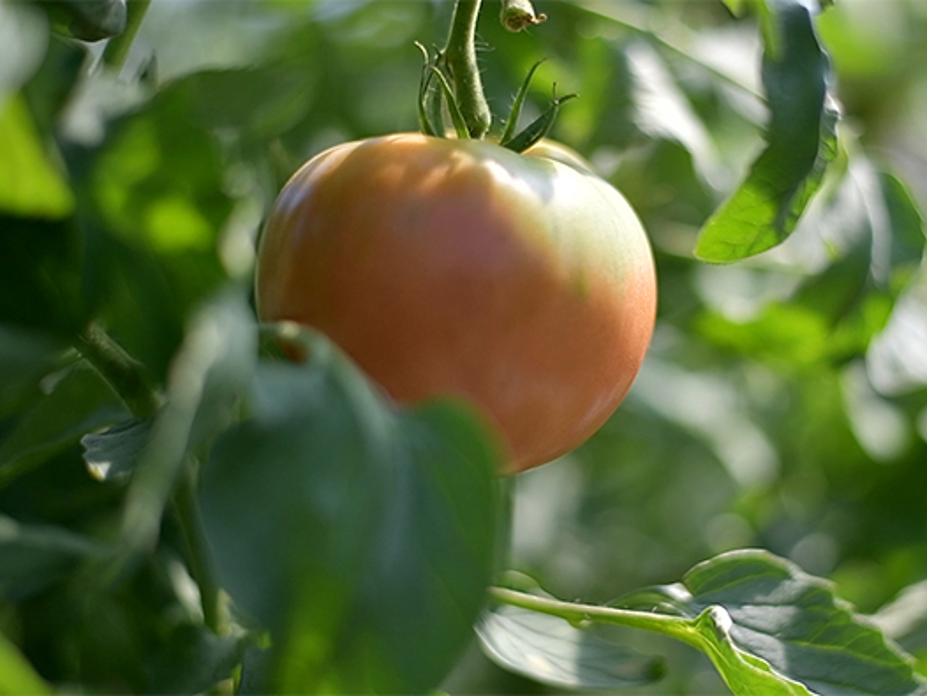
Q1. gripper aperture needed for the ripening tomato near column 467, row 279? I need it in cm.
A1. 8.0

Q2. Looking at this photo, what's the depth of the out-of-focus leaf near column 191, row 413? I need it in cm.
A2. 30.1

